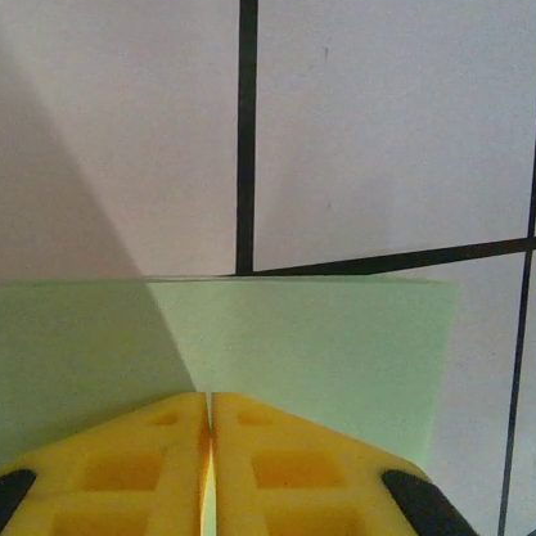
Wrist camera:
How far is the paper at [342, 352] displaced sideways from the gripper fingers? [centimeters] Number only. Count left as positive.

-2.9

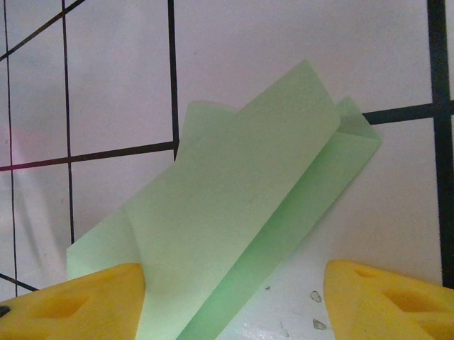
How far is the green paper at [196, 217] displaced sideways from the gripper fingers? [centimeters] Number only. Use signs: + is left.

1.3

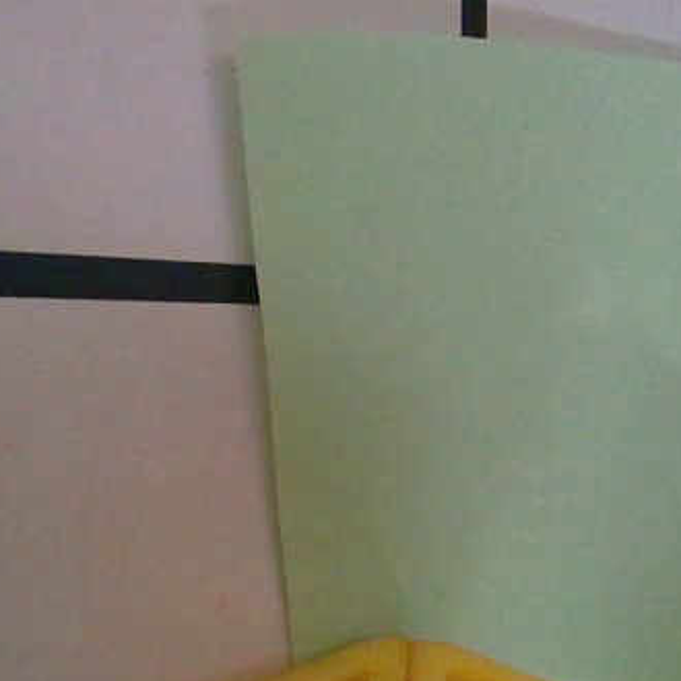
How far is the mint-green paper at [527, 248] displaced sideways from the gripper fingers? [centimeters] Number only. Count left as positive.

-1.5

